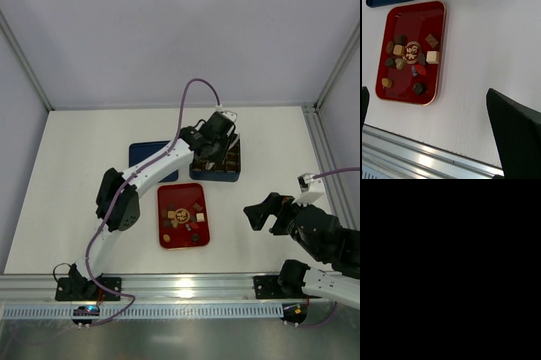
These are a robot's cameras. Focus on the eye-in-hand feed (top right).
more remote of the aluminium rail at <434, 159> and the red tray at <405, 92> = the red tray
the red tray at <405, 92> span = 9.4 inches
